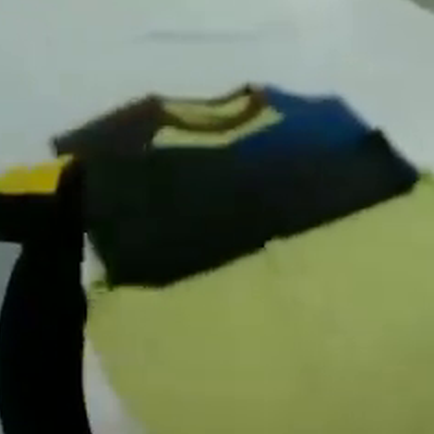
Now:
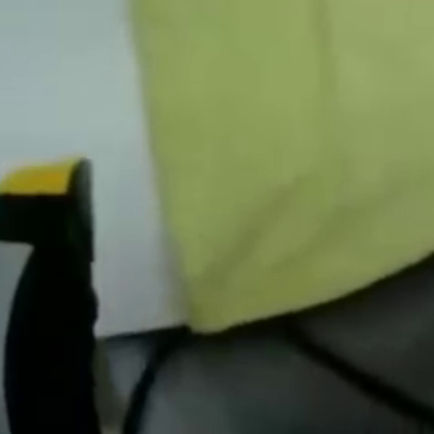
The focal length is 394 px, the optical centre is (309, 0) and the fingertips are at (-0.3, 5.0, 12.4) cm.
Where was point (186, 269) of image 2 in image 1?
out of view
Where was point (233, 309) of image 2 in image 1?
out of view
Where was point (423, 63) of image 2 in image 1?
[416, 309]
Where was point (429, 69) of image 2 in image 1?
[423, 311]
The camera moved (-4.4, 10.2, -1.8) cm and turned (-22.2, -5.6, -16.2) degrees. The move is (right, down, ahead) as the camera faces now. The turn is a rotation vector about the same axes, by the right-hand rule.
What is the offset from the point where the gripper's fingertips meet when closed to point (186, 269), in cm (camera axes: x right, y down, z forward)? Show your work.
Same point in image 1: out of view, so can't triangulate
Depth by eye ≈ 13.8 cm
Right of the camera ≈ -5.4 cm
Down from the camera ≈ 11.9 cm
Offset = (right, down, depth) − fingertips = (-5.4, 11.9, 13.8) − (-0.3, 5.0, 12.4) = (-5.1, 6.9, 1.4) cm
Between the fingers? no
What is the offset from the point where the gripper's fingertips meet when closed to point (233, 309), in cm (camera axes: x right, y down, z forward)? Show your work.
Same point in image 1: out of view, so can't triangulate
Depth by eye ≈ 13.6 cm
Right of the camera ≈ -3.5 cm
Down from the camera ≈ 14.1 cm
Offset = (right, down, depth) − fingertips = (-3.5, 14.1, 13.6) − (-0.3, 5.0, 12.4) = (-3.2, 9.1, 1.2) cm
Between the fingers? no
